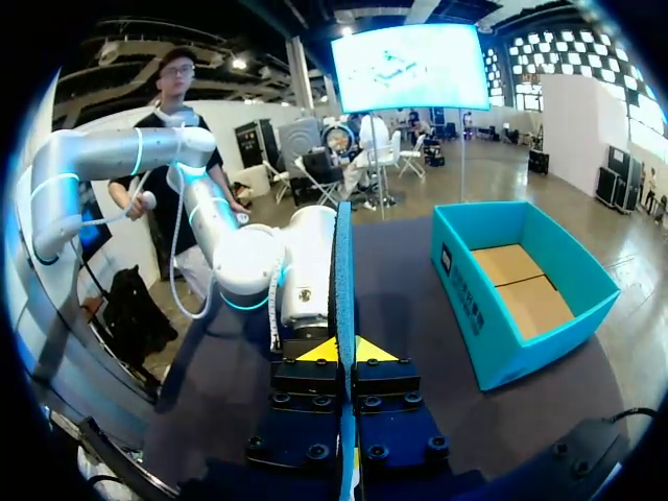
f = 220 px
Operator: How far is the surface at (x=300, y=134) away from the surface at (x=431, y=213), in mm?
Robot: 2006
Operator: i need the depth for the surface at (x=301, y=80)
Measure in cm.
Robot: 431.2
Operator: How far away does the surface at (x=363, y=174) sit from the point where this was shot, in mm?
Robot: 2877
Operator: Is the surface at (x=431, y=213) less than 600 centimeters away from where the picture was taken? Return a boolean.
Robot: True
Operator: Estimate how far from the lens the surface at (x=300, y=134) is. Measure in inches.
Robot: 101.9
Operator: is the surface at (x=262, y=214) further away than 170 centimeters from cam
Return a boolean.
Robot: True
